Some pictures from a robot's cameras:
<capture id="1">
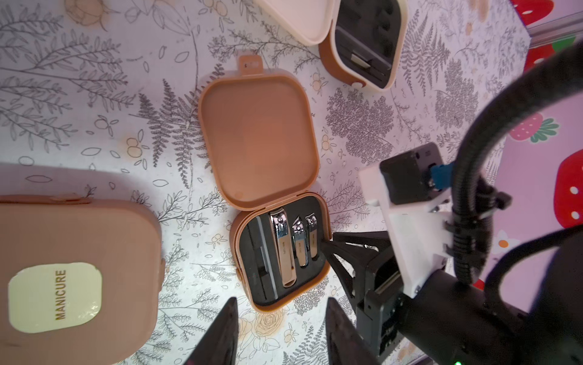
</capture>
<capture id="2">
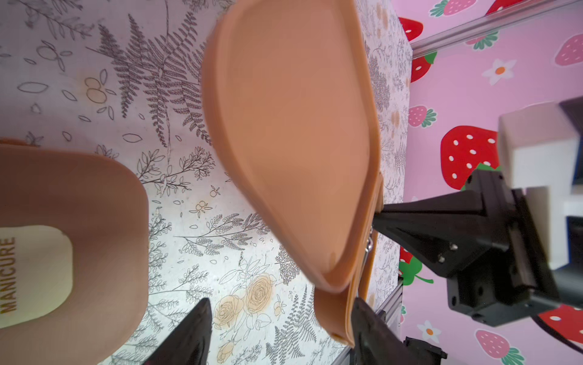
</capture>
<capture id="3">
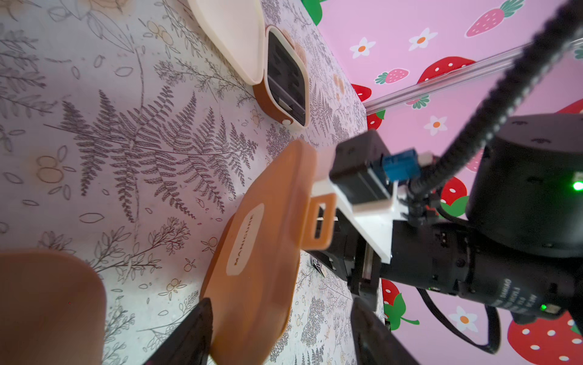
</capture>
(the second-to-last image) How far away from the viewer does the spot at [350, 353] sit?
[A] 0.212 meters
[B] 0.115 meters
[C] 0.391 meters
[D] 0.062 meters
C
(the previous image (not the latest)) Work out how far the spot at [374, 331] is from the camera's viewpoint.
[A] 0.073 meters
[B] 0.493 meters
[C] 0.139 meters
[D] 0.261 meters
A
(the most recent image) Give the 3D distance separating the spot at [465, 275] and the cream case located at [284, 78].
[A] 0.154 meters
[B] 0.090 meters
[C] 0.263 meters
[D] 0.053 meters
C
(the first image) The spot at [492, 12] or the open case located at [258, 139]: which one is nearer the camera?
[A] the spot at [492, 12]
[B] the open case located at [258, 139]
B
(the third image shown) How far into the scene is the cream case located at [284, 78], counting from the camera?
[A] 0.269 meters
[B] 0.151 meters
A
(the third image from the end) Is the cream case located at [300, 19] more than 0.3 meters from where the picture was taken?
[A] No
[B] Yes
A
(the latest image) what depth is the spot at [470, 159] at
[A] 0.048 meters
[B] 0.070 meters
B
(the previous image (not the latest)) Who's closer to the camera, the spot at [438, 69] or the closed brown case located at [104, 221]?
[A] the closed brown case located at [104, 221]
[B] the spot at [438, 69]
A
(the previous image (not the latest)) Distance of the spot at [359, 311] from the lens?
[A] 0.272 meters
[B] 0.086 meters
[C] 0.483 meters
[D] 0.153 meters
B
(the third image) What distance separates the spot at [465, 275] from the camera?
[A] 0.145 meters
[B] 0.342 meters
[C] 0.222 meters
A
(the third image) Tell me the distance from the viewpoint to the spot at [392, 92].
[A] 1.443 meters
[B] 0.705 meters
B
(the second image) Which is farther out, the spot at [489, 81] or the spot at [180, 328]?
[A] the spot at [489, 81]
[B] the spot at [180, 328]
A
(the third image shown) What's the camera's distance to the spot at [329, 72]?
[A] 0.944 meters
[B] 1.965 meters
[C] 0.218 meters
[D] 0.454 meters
D
